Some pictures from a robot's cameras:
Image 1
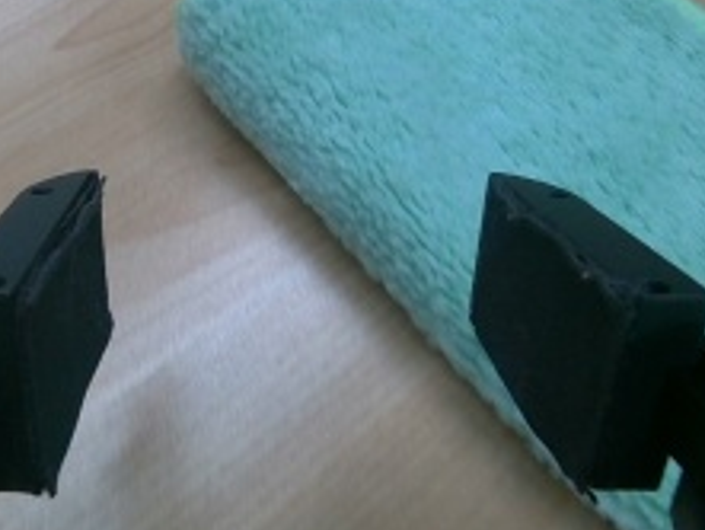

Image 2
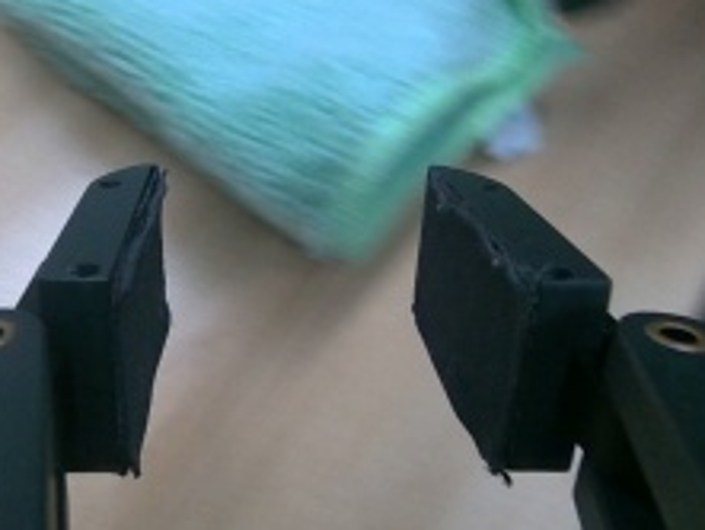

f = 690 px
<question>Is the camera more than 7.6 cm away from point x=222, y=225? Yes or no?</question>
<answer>yes</answer>
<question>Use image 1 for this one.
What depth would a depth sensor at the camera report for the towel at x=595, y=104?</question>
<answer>18.5 cm</answer>
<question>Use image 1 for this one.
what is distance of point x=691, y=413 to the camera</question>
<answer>8.1 cm</answer>
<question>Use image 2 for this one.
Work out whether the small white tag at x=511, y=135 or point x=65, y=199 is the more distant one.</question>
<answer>the small white tag at x=511, y=135</answer>
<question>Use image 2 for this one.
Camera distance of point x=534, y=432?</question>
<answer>8.5 cm</answer>
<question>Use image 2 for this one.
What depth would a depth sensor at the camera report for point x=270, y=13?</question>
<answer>17.9 cm</answer>
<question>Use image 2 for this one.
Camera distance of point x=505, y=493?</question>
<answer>17.5 cm</answer>
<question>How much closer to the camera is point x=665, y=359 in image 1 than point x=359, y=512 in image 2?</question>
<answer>8.1 cm</answer>
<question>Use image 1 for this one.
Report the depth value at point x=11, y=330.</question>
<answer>7.1 cm</answer>
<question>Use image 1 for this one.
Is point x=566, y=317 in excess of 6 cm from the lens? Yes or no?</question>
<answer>yes</answer>
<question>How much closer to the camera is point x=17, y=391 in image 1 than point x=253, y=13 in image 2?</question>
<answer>10.4 cm</answer>
